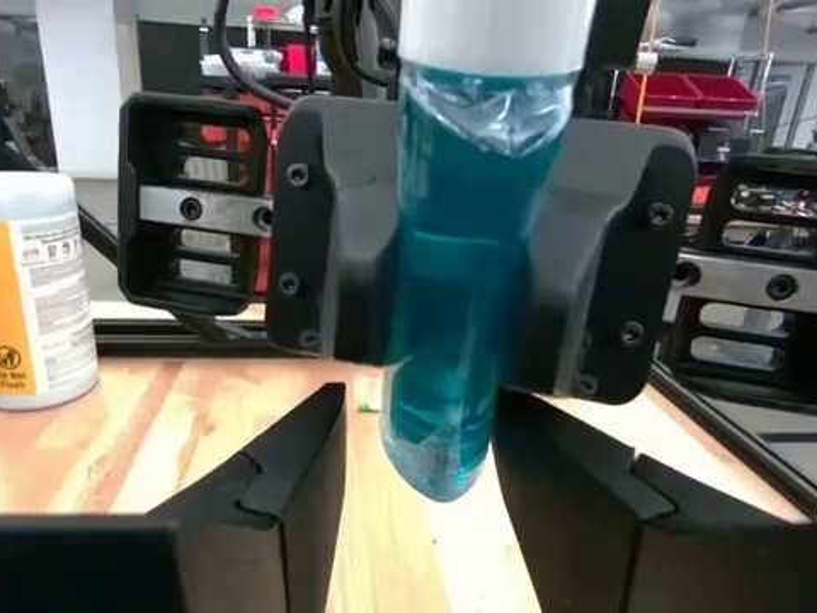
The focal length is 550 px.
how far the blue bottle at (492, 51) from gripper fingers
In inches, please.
Approximately 2.5 in.
